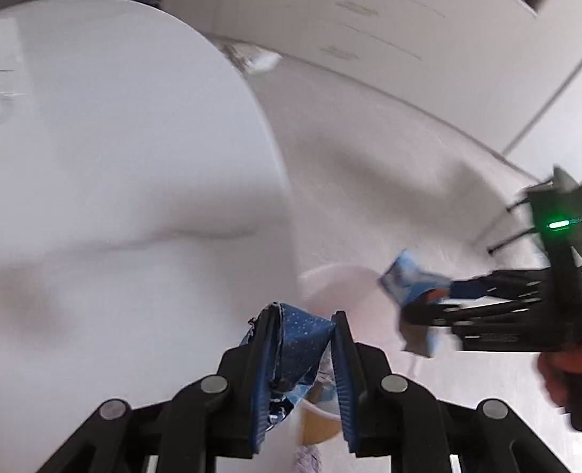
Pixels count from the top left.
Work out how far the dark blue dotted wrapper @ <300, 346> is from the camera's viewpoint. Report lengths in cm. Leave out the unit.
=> 11.1
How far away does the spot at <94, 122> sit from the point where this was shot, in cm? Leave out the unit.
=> 28.2
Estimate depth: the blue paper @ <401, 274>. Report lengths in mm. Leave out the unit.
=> 246
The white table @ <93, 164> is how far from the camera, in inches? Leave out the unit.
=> 10.1
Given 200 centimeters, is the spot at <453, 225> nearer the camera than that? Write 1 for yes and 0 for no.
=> 1
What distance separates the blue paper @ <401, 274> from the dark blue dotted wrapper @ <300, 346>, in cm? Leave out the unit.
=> 15.9
